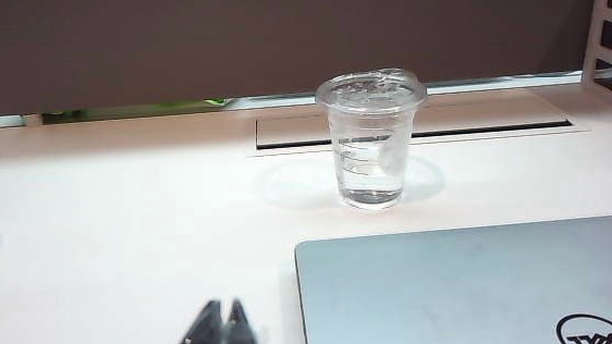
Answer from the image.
Q: If the gripper slid straight sideways into the laptop, which side of the laptop, as the camera sees it, would take the hit, left or right?
A: Left
Q: For a narrow frame that holds only half the photo, left or right, which half should go in so the laptop is excluded?
A: Left
Q: Would it be wrong to say the gripper is to the right of the cup in the wrist camera image?
A: Yes
Q: If a scanner read this picture from top to bottom, which of the cup or the laptop would get scanned first?
A: The cup
Q: After a vertical cut through the gripper's center, which piece, left or right, should I keep to get rid of the cup?
A: Left
